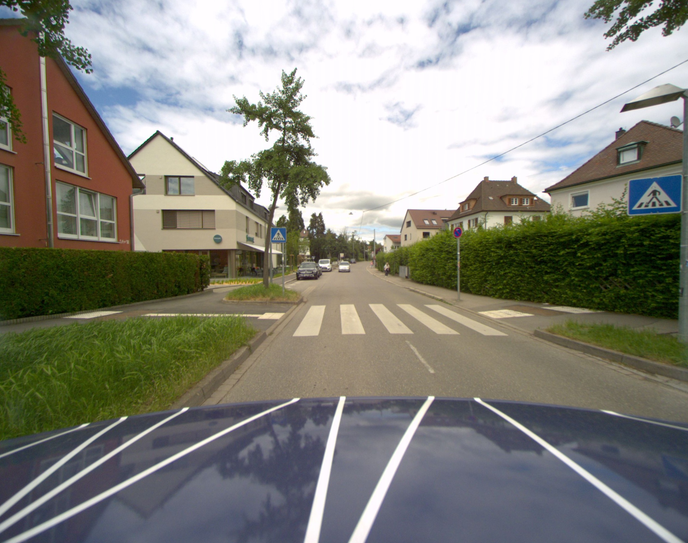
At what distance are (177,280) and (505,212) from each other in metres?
36.3

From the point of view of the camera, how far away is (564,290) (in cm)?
804

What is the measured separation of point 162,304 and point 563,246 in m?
13.9

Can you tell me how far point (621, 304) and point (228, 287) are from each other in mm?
19682

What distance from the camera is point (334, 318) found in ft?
25.7

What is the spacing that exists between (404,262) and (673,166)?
18.6 m

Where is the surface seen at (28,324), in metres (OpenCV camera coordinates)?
(-7.80, 1.32, 6.48)

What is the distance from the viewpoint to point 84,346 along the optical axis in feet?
13.6

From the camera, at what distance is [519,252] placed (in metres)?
9.15

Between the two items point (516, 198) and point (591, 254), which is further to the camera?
point (516, 198)

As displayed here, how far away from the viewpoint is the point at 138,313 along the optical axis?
830 centimetres

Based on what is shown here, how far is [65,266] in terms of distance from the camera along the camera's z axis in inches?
278

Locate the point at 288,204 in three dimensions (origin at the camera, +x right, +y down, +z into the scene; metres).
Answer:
(-1.93, -2.32, 8.96)

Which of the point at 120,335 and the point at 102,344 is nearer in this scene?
the point at 102,344

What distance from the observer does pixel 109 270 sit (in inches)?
318

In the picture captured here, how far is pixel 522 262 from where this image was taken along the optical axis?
9.07 metres

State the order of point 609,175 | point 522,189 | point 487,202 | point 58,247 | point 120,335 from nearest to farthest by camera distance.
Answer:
point 120,335 < point 58,247 < point 609,175 < point 487,202 < point 522,189

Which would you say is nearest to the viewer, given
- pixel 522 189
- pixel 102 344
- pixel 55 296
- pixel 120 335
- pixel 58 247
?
pixel 102 344

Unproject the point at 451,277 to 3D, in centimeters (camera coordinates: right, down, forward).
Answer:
(553, 30, 1353)

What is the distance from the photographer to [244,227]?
2544cm

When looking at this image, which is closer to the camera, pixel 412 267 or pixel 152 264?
pixel 152 264

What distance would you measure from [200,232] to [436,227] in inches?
1773

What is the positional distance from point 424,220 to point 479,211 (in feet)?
72.9
